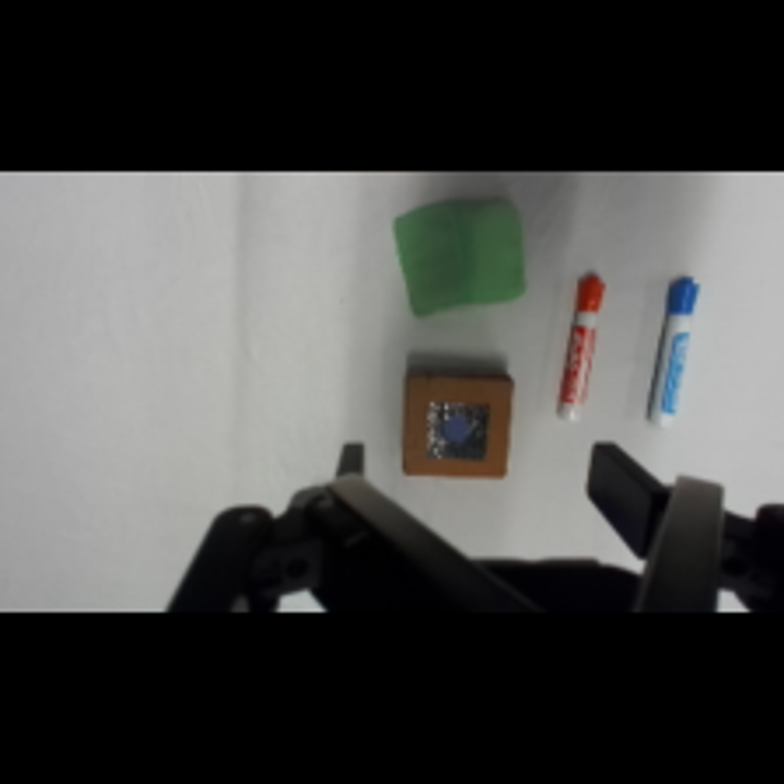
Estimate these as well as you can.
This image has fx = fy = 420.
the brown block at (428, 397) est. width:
8.8 cm
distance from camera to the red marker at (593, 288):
36.1 cm
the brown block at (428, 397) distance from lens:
36.1 cm
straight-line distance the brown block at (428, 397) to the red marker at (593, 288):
16.8 cm
